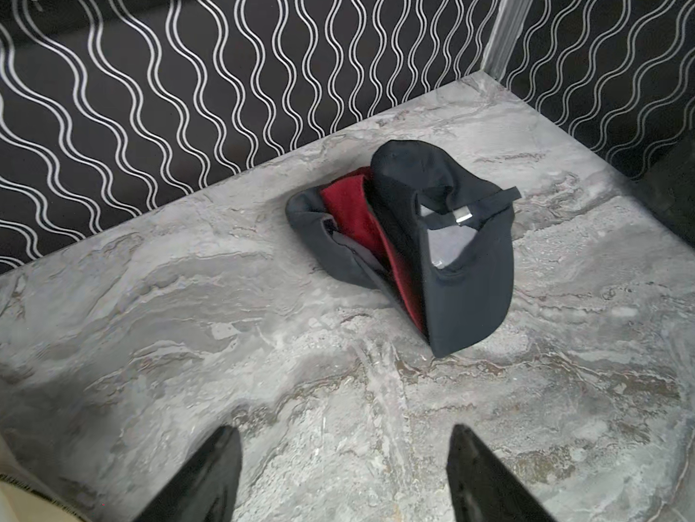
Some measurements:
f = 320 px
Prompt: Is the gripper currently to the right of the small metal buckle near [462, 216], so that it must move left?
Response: No.

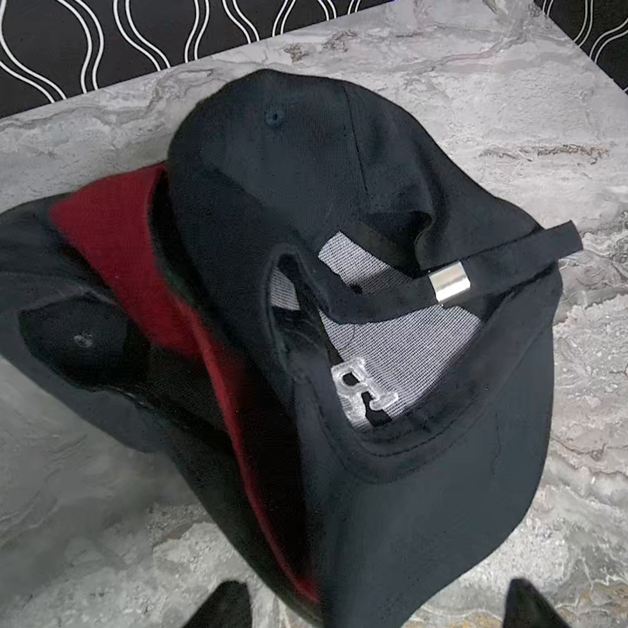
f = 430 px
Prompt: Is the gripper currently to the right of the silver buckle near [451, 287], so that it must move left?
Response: No.

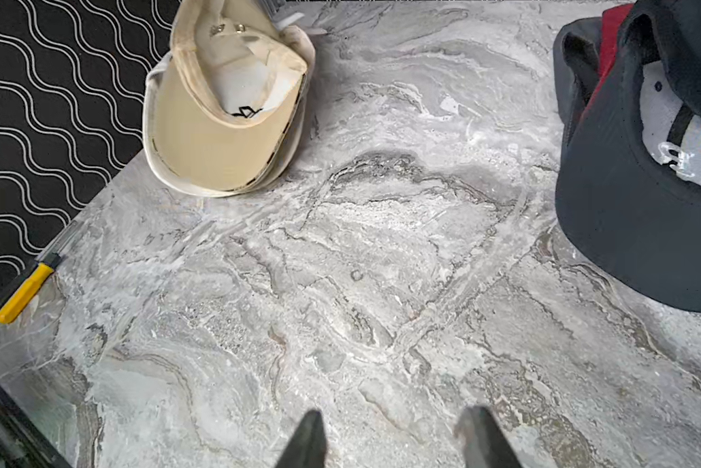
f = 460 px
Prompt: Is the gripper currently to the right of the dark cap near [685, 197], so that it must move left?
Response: No.

